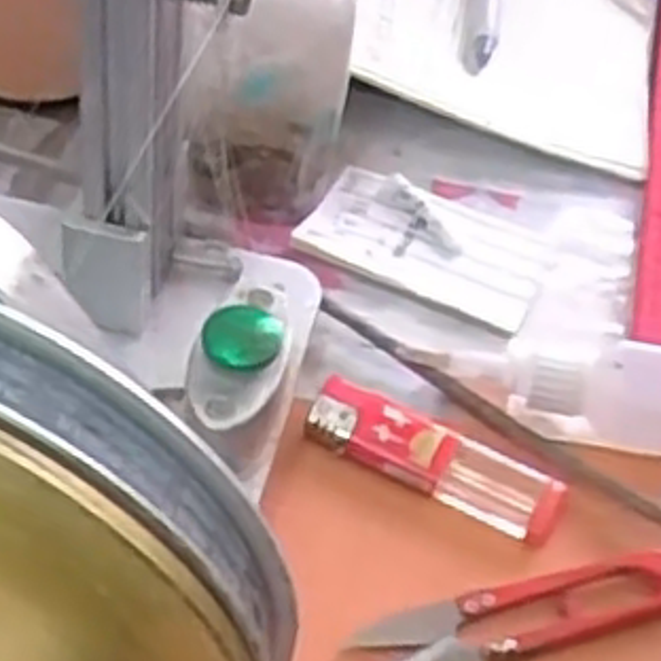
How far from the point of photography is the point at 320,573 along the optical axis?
37.4 cm

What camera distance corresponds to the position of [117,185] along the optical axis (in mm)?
368

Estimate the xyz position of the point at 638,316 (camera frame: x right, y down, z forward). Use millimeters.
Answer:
(109, -5, 457)

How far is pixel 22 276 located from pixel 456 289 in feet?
1.011

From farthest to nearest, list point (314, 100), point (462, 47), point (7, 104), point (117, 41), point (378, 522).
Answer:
1. point (462, 47)
2. point (7, 104)
3. point (314, 100)
4. point (378, 522)
5. point (117, 41)

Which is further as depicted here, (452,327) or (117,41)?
(452,327)

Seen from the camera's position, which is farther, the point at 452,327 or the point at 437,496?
the point at 452,327

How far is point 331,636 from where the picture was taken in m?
0.362

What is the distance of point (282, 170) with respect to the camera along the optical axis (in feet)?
1.516

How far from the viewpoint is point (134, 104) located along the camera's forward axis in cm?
35.2

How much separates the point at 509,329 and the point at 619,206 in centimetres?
8.5

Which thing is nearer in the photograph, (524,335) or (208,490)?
(208,490)

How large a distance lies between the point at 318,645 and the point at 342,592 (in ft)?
0.059

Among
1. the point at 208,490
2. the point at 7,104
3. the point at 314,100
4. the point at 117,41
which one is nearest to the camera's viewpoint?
the point at 208,490

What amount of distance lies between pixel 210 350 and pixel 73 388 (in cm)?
20.1

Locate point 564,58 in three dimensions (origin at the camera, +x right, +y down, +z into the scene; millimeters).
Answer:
(101, -118, 550)

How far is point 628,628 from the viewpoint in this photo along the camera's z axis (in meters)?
0.377

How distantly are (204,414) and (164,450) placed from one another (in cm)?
18.8

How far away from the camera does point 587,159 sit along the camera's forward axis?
51.1 centimetres

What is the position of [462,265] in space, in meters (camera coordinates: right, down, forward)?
(0.049, -0.024, 0.471)

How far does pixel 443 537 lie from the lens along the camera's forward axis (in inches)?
15.37

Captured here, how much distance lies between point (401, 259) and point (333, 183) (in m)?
0.046

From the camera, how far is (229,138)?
45.0 cm
